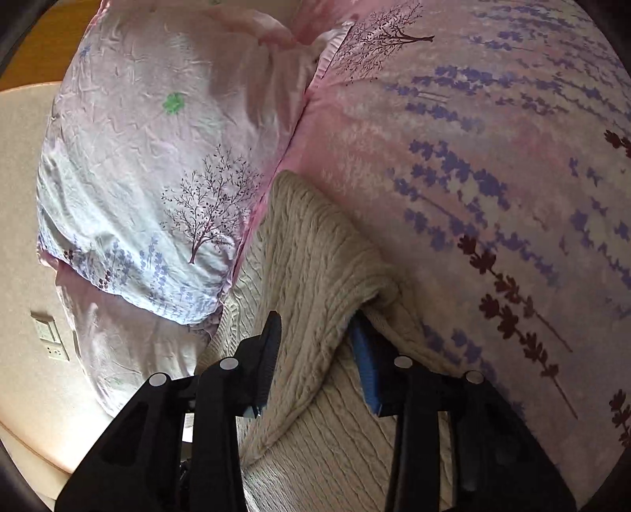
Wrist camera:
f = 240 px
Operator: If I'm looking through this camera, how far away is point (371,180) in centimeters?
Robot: 14.1 cm
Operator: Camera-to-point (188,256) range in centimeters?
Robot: 26.1 cm
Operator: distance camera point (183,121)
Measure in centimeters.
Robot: 17.5 cm
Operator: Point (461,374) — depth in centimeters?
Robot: 8.1 cm
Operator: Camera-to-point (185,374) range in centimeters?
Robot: 36.9 cm
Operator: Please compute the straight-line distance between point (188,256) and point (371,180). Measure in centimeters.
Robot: 22.5 cm
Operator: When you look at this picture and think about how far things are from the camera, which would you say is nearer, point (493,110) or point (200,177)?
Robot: Point (493,110)
